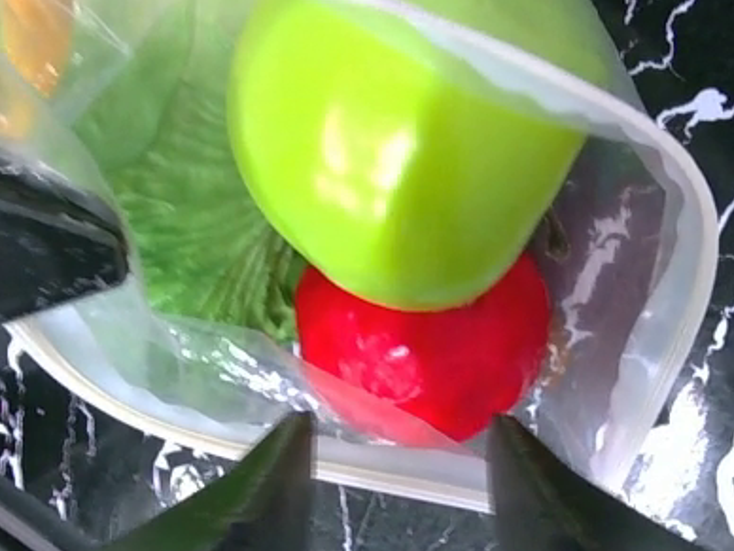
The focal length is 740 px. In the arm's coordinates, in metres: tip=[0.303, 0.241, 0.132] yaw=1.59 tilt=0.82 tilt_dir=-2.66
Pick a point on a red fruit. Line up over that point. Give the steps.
Red fruit: at (453, 368)
Where the gripper would land: (511, 366)
Gap right in the picture ≈ -0.012 m
Gap up in the picture ≈ 0.001 m
Picture right, in the arm's axes = (cos(yaw), sin(yaw)) = (cos(1.59), sin(1.59)) = (-0.019, 1.000)
Picture up, in the arm's axes = (-sin(yaw), cos(yaw)) = (-1.000, -0.019)
Move = gap right × picture right + gap up × picture up = -0.012 × (-0.019, 1.000) + 0.001 × (-1.000, -0.019) = (-0.001, -0.012) m
New position = tip + move = (0.303, 0.241) + (-0.001, -0.012) = (0.302, 0.229) m
Distance to move = √((-0.001)² + (-0.012)²) = 0.012 m
Lined up already (within 0.02 m)? 0.012 < 0.02, so yes
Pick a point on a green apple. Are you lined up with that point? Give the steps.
Green apple: at (411, 178)
Where the gripper would land: (511, 366)
Gap right in the picture ≈ 0.001 m
Gap up in the picture ≈ 0.050 m
Picture right, in the arm's axes = (cos(yaw), sin(yaw)) = (cos(1.59), sin(1.59)) = (-0.019, 1.000)
Picture up, in the arm's axes = (-sin(yaw), cos(yaw)) = (-1.000, -0.019)
Move = gap right × picture right + gap up × picture up = 0.001 × (-0.019, 1.000) + 0.050 × (-1.000, -0.019) = (-0.050, 0.000) m
New position = tip + move = (0.303, 0.241) + (-0.050, 0.000) = (0.253, 0.241) m
Distance to move = √((-0.050)² + 0.000²) = 0.050 m
Lined up (within 0.02 m)? 0.050 ≥ 0.02, so no
